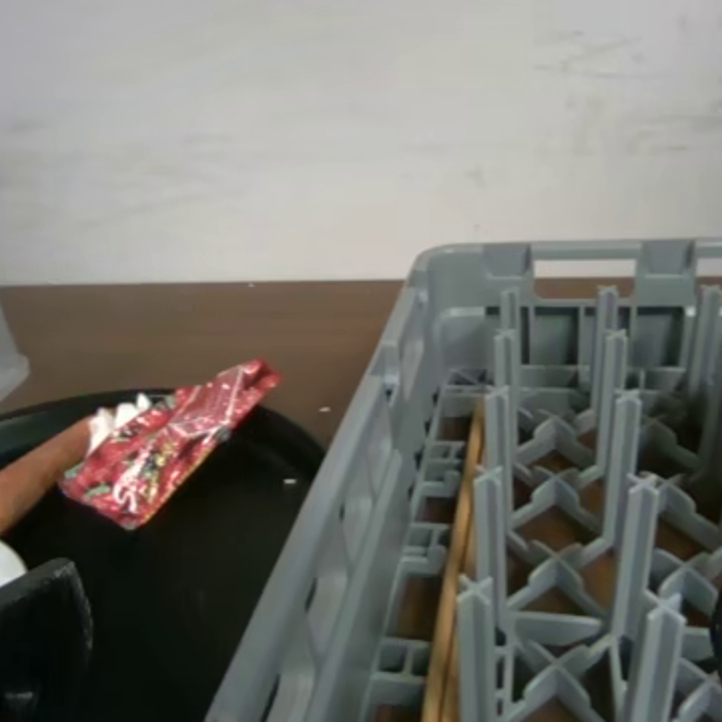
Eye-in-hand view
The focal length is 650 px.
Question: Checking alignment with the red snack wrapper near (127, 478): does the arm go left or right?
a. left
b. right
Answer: a

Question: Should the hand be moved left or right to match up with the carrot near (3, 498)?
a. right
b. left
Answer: b

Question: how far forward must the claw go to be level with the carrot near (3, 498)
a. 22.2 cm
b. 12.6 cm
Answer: a

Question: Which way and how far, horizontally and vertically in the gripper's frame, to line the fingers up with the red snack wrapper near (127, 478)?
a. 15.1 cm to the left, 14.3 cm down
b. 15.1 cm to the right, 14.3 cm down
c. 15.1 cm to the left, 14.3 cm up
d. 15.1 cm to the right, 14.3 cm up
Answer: a

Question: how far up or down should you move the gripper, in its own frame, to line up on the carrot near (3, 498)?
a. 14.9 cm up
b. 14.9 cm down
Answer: b

